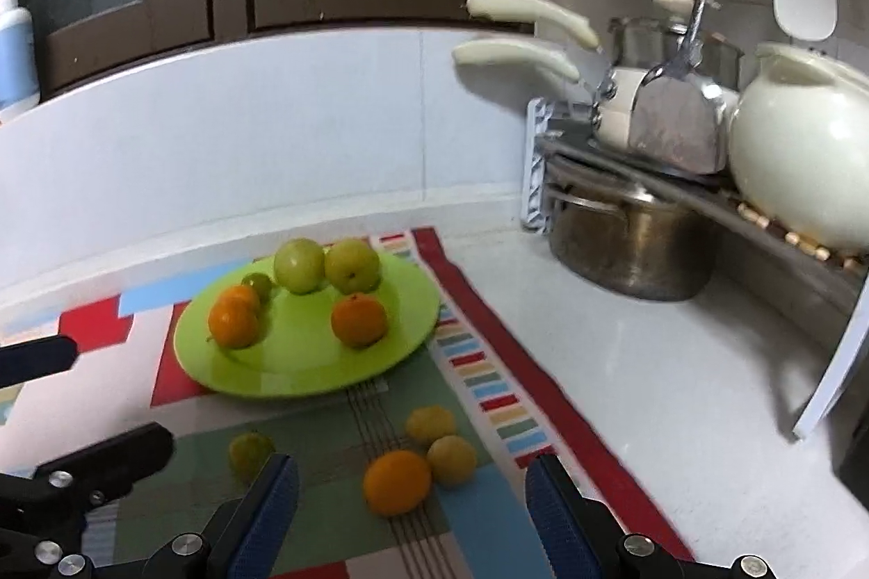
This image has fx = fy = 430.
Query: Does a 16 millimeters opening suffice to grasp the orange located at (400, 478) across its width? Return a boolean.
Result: False
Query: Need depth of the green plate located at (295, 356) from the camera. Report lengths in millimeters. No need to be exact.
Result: 312 millimeters.
